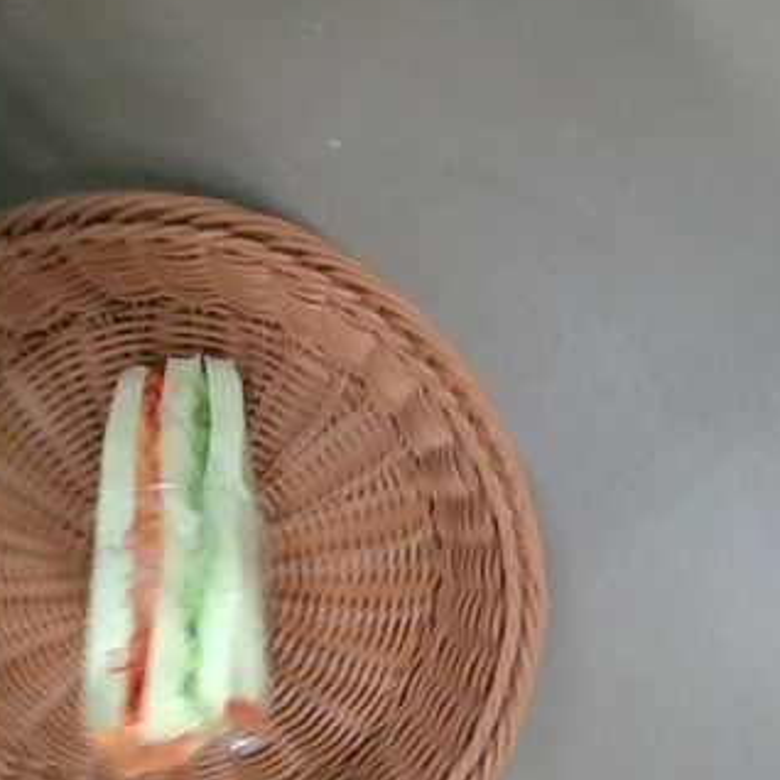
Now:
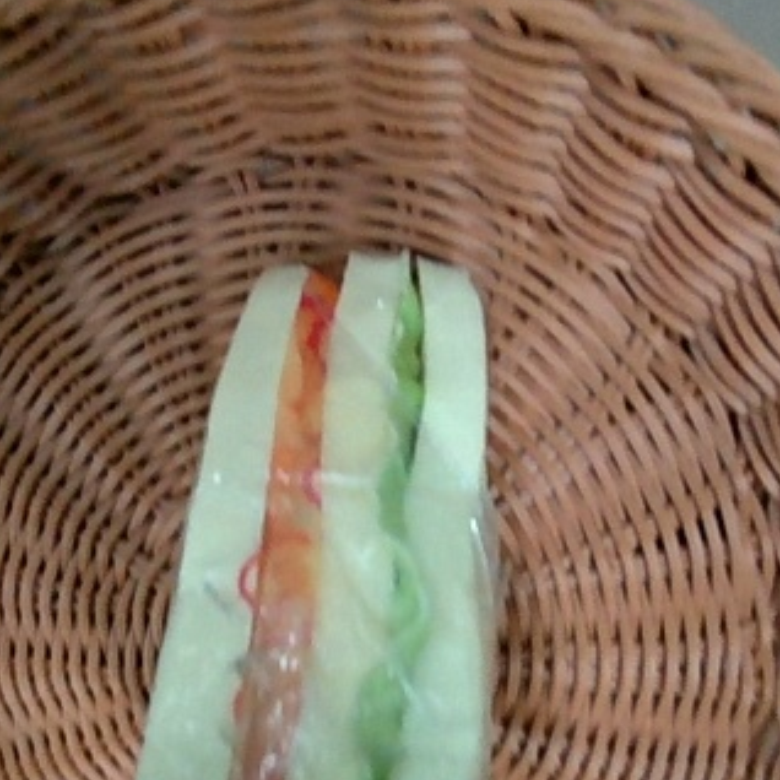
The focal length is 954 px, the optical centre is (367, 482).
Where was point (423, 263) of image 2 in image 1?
[207, 359]
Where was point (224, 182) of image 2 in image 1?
[94, 320]
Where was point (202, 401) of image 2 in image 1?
[98, 445]
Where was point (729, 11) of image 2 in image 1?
[362, 194]
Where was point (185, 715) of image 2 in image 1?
[107, 601]
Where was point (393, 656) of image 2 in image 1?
[198, 564]
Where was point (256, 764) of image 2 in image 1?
[140, 615]
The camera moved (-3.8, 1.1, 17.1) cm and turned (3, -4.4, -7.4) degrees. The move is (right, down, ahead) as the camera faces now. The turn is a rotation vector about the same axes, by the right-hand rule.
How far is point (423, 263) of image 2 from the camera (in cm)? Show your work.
In image 1: (207, 359)
Lens distortion: small
Without the rotation = (207, 359) rotated by (-3, 4.4, 7.4) degrees = (296, 396)
Parallax in y = 396 - 263 = 133 px
Pixels from centre = 396 - 482 = -86 px
Depth = (focal length * move down - pixels from centre * move ahead) / parallax = (954 * 1.1 - (-86) * 17.1) / 133 = (1049.4 - (-1470.6)) / 133 = 2520 / 133 = 18.9 cm
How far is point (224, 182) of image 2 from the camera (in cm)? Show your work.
In image 1: (94, 320)
Lens distortion: small
Without the rotation = (94, 320) rotated by (-3, 4.4, 7.4) degrees = (193, 345)
Parallax in y = 345 - 182 = 163 px
Pixels from centre = 345 - 482 = -137 px
Depth = (focal length * move down - pixels from centre * move ahead) / parallax = (954 * 1.1 - (-137) * 17.1) / 163 = (1049.4 - (-2342.7)) / 163 = 3392.1 / 163 = 20.8 cm
